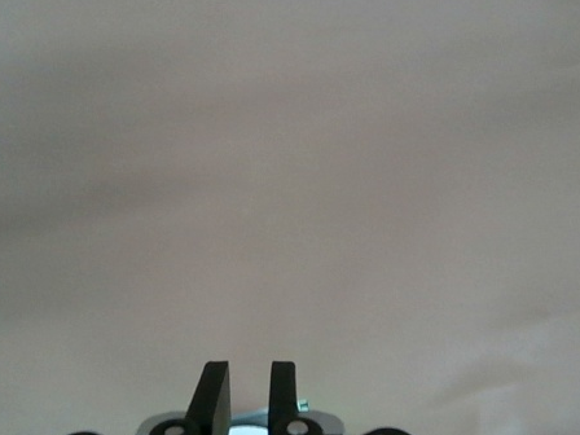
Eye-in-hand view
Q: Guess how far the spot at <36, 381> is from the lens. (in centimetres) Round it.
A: Depth: 61 cm.
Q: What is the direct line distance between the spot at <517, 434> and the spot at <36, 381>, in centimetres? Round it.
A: Roughly 69 cm in a straight line.
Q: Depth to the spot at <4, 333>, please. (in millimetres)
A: The camera is 568 mm from the spot at <4, 333>.
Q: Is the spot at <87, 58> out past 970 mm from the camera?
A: no
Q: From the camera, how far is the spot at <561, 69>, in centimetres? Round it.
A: That's 51 cm.
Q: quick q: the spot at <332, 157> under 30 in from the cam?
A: yes
